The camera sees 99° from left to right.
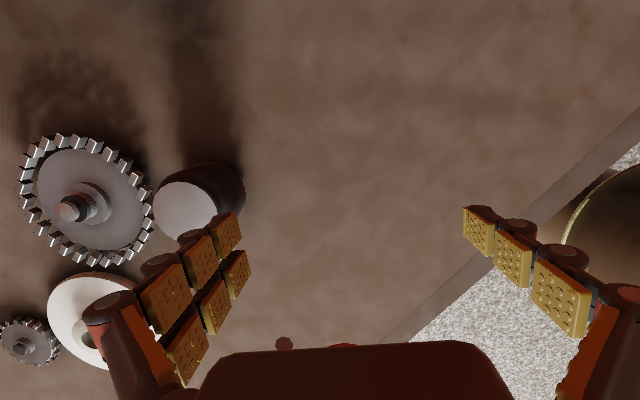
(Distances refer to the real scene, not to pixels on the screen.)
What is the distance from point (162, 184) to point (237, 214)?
0.305ft

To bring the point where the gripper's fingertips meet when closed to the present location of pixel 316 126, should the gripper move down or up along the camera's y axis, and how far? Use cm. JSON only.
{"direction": "up", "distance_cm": 11.4}

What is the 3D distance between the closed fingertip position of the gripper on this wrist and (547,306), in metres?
0.096

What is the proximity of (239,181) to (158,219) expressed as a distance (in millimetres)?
105

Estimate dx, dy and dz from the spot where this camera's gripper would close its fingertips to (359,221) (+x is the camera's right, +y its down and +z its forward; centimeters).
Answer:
(3.9, 1.1, 22.3)

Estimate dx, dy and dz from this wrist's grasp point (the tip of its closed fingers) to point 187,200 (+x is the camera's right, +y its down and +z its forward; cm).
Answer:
(-16.4, -1.9, 13.5)

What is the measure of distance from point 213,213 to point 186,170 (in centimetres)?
6.1

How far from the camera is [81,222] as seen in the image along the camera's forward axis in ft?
1.285

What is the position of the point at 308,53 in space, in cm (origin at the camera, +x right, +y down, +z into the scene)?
(-1.4, -17.4, 32.5)

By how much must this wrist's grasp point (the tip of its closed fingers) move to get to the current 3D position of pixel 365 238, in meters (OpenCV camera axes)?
(0.049, 0.036, 0.231)

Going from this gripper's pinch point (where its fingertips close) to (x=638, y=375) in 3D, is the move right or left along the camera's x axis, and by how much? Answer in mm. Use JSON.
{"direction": "right", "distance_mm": 56}

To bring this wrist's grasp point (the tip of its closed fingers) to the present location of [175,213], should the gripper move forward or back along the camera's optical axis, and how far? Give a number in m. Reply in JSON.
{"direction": "forward", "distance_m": 0.141}

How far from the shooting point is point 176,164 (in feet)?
1.244

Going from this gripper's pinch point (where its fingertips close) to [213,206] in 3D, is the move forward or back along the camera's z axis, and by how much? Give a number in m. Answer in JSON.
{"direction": "forward", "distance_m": 0.138}

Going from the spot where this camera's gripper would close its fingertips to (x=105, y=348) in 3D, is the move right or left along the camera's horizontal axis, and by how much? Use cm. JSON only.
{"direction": "left", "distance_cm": 8.0}

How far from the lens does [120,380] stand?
2.63 inches

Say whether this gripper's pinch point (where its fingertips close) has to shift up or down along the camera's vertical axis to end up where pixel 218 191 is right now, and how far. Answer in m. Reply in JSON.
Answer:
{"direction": "up", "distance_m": 0.029}

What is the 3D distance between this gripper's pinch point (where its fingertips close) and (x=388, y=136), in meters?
0.220

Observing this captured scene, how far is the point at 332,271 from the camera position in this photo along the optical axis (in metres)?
0.419

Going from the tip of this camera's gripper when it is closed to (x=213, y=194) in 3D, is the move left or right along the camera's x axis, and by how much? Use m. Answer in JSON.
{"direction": "left", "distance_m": 0.138}
